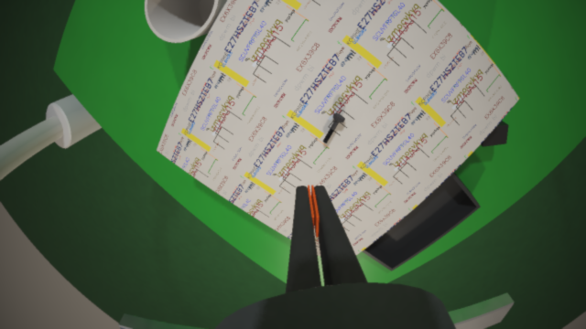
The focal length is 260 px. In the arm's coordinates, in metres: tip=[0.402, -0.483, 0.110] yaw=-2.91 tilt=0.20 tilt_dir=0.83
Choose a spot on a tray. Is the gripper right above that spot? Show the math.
Tray: at (425, 224)
Where the gripper would land: (318, 146)
Offset right in the image ≈ 0.153 m
Offset up in the image ≈ -0.142 m
Image right, in the arm's axes = (cos(yaw), sin(yaw)) = (cos(-2.91), sin(-2.91)) = (-0.973, -0.230)
Image up, in the arm's axes = (-sin(yaw), cos(yaw)) = (0.230, -0.973)
Move = offset right × image right + offset up × image up = 0.153 × (-0.973, -0.230) + (-0.142) × (0.230, -0.973) = (-0.182, 0.103) m
Target = tip + move = (0.402, -0.483) + (-0.182, 0.103) = (0.220, -0.380) m
Length of the move = √((-0.182)² + 0.103²) = 0.209 m
Lined up (within 0.02 m)? 0.209 ≥ 0.02, so no
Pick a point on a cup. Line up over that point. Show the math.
Cup: at (181, 17)
Where the gripper would land: (318, 146)
Offset right in the image ≈ -0.138 m
Offset up in the image ≈ 0.118 m
Image right, in the arm's axes = (cos(yaw), sin(yaw)) = (cos(-2.91), sin(-2.91)) = (-0.973, -0.230)
Image up, in the arm's axes = (-sin(yaw), cos(yaw)) = (0.230, -0.973)
Move = offset right × image right + offset up × image up = -0.138 × (-0.973, -0.230) + 0.118 × (0.230, -0.973) = (0.161, -0.083) m
Target = tip + move = (0.402, -0.483) + (0.161, -0.083) = (0.563, -0.566) m
Length of the move = √(0.161² + (-0.083)²) = 0.181 m
Lined up to begin with (within 0.02 m)? 0.181 ≥ 0.02, so no
